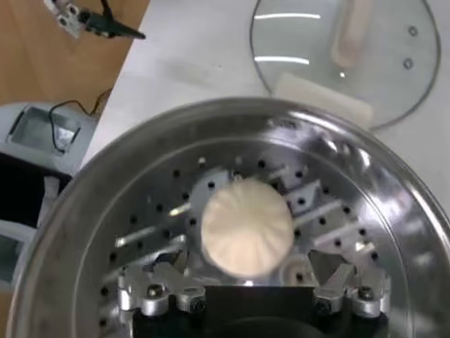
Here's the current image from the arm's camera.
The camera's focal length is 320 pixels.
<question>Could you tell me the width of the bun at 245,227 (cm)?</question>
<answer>Best guess: 7.3 cm.</answer>
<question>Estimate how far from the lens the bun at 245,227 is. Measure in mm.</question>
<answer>Roughly 238 mm.</answer>
